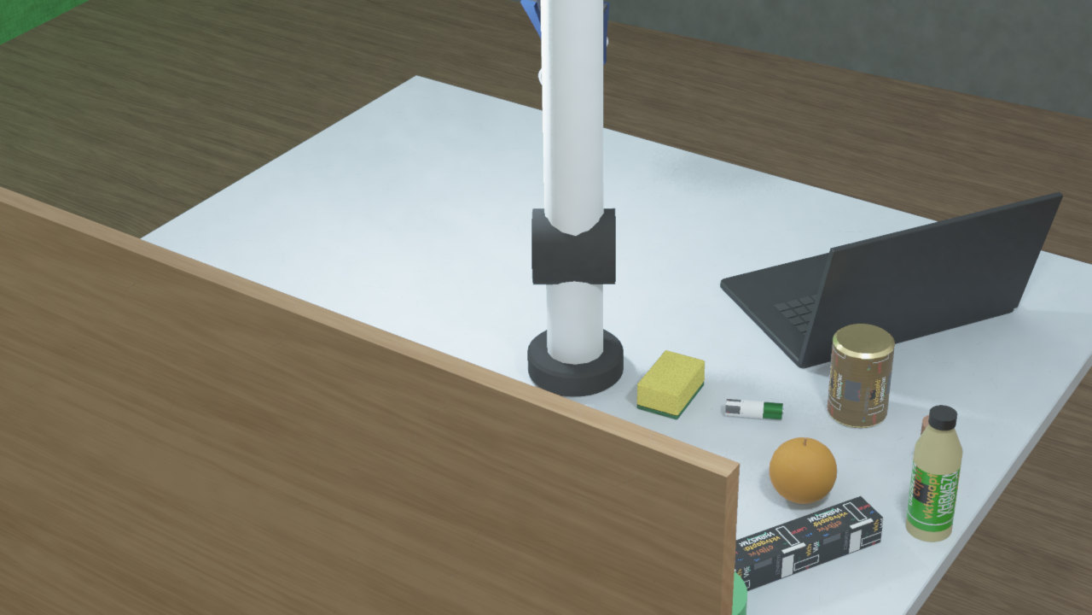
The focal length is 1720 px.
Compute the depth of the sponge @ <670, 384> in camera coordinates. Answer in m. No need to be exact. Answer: about 2.1 m
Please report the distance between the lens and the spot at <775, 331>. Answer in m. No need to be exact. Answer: about 2.3 m
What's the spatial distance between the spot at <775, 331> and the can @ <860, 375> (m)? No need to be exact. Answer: about 0.2 m
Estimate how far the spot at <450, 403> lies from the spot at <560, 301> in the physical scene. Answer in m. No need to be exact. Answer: about 0.7 m
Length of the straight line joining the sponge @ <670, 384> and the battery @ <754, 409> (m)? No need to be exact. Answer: about 0.1 m
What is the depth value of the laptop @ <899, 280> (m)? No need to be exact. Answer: about 2.2 m
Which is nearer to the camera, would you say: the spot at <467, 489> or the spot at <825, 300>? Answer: the spot at <467, 489>
